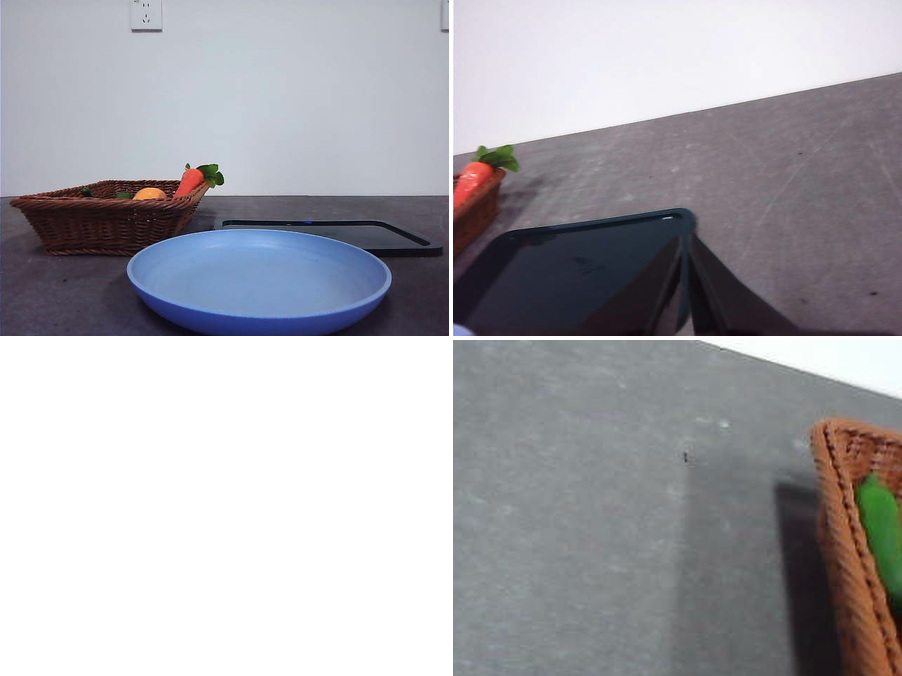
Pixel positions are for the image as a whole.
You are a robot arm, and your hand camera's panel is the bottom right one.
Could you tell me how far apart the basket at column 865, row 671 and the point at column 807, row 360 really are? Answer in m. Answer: 0.55
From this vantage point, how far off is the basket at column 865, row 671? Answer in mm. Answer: 244
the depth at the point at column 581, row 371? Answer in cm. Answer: 57
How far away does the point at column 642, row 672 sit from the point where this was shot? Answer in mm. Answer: 294
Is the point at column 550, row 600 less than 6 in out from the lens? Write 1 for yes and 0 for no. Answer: 0
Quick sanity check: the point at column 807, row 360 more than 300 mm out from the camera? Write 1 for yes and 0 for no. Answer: 1
